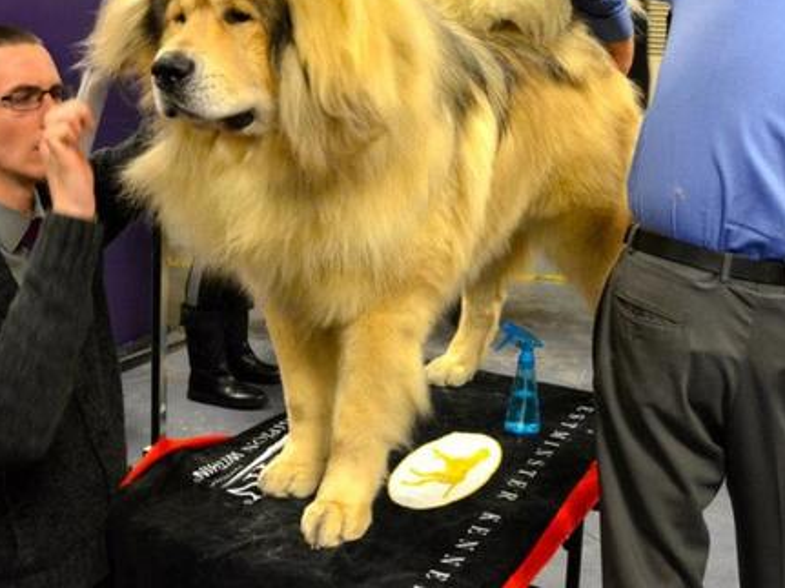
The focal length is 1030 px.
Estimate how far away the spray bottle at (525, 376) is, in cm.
235.0
